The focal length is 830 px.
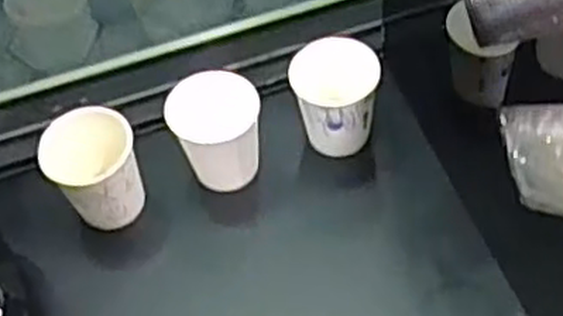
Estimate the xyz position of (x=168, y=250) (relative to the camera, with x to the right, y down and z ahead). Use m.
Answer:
(-0.088, 0.073, 0.663)

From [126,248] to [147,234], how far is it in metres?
0.020

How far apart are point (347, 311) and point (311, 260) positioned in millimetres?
53

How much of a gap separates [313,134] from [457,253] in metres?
0.151

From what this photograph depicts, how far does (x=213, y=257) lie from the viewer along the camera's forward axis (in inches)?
25.96

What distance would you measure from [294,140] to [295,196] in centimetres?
5.0

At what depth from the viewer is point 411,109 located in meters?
0.715

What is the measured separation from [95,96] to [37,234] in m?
0.160

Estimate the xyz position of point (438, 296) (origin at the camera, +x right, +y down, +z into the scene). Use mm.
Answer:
(116, 103, 610)

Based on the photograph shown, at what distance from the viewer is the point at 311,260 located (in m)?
0.649

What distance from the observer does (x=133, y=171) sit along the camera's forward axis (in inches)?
25.61

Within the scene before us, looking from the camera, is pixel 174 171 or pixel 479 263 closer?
pixel 479 263

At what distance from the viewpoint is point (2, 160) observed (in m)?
0.733

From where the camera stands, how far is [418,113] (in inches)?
28.02

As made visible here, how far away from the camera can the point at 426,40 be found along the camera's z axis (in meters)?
0.710

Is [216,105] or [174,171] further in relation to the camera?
[174,171]

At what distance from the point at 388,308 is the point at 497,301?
8.0 centimetres

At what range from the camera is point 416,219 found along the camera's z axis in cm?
65.3

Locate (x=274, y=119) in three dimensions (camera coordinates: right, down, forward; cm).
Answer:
(-0.6, -3.3, 70.8)

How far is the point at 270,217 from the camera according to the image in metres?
0.676

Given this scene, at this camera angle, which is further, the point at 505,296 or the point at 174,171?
the point at 174,171
